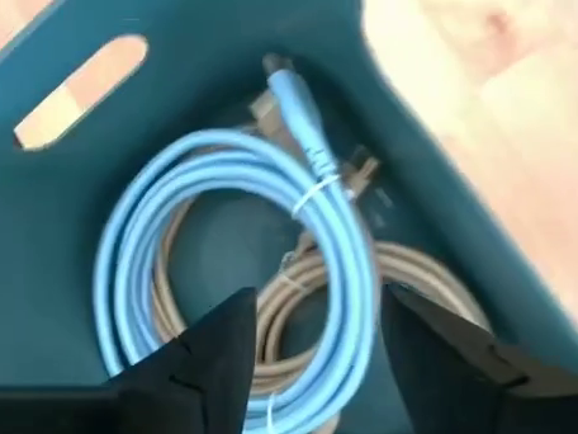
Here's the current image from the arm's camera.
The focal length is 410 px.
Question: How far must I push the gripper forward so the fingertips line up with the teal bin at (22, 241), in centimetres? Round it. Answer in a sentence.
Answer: The gripper's remaining advance to be level with the teal bin at (22, 241) is 7 centimetres.

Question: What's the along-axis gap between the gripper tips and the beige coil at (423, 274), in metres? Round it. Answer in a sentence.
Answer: The along-axis distance from the fingertips to the beige coil at (423, 274) works out to 0.07 metres.

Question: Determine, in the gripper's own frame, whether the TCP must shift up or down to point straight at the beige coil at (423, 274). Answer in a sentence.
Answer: For pointing at the beige coil at (423, 274), the required vertical shift in the gripper's frame is down.

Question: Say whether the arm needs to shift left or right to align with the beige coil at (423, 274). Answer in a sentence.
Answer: Compared with the jaws, the beige coil at (423, 274) is off to the right.

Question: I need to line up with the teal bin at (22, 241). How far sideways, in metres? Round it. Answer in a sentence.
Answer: The left/right displacement of the teal bin at (22, 241) relative to the tool tip is 0.12 metres left.

